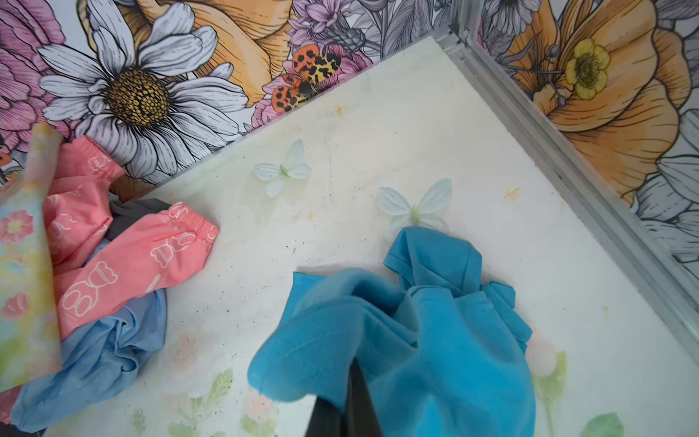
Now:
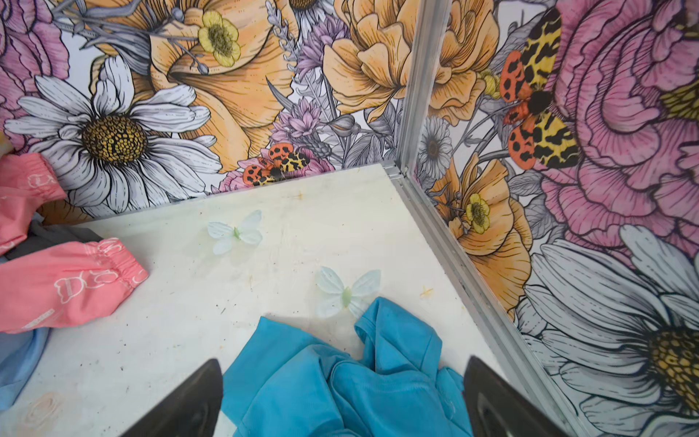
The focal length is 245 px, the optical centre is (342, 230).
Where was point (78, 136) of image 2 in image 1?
[106, 106]
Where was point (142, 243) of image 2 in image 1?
[203, 201]
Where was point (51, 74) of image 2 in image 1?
[50, 41]
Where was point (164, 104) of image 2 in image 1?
[166, 39]
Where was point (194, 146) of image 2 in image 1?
[213, 82]
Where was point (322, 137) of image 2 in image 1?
[351, 20]
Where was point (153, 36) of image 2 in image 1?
out of view
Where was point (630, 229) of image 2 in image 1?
out of view
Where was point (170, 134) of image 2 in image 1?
[186, 76]
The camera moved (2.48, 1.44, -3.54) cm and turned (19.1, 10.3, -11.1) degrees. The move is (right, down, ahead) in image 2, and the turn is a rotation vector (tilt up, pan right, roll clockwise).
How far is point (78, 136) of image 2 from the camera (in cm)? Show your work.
Match in image 1: (106, 106)
Lens distortion: small, but non-square pixels can throw off triangulation
Estimated depth ≈ 41.6 cm
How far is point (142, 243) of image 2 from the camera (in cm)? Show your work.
Match in image 1: (203, 201)
Lens distortion: small
Without the rotation = (203, 201) rotated by (-19.1, -10.3, 11.1) degrees = (139, 250)
Disparity in y = 250 − 243 = 7 px, too small to triangulate
Estimated depth ≈ 45.4 cm
